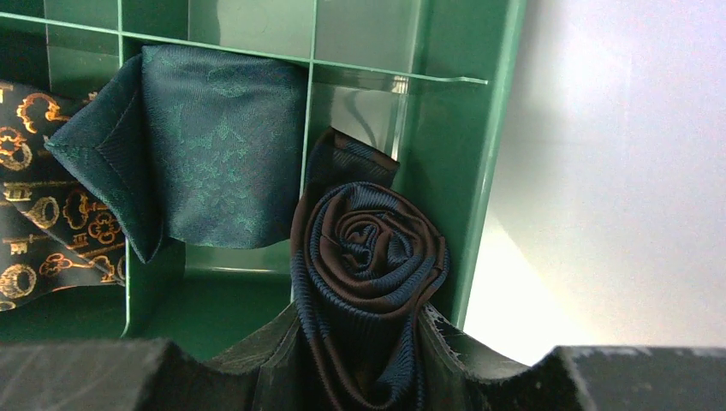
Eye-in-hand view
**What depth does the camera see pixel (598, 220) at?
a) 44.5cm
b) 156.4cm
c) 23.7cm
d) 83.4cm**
c

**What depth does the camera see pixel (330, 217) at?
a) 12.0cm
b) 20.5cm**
a

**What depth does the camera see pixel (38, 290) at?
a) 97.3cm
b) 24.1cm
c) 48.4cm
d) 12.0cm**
d

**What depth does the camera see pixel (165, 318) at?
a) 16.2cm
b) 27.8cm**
a

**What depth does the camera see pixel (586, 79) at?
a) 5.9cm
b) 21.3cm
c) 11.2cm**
b

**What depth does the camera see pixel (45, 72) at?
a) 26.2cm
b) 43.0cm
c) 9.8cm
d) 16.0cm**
d

